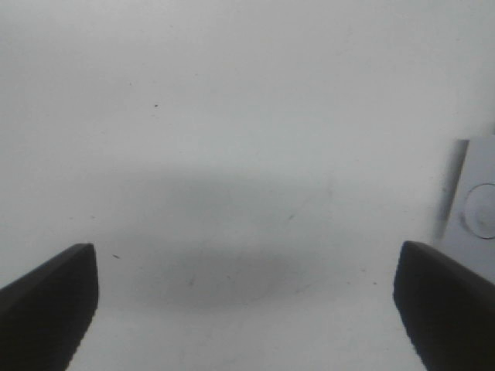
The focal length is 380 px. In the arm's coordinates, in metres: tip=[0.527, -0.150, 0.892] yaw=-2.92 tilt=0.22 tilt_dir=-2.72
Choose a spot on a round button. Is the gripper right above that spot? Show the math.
Round button: at (480, 201)
Where the gripper would land: (196, 151)
Offset right in the picture ≈ 0.175 m
Offset up in the picture ≈ -0.027 m
Picture right, in the arm's axes = (cos(yaw), sin(yaw)) = (cos(-2.92), sin(-2.92)) = (-0.976, -0.220)
Picture up, in the arm's axes = (-sin(yaw), cos(yaw)) = (0.220, -0.976)
Move = offset right × picture right + offset up × picture up = 0.175 × (-0.976, -0.220) + (-0.027) × (0.220, -0.976) = (-0.177, -0.012) m
Target = tip + move = (0.527, -0.150) + (-0.177, -0.012) = (0.350, -0.162) m
Distance to move = √((-0.177)² + (-0.012)²) = 0.177 m
Lined up (within 0.02 m)? 0.177 ≥ 0.02, so no
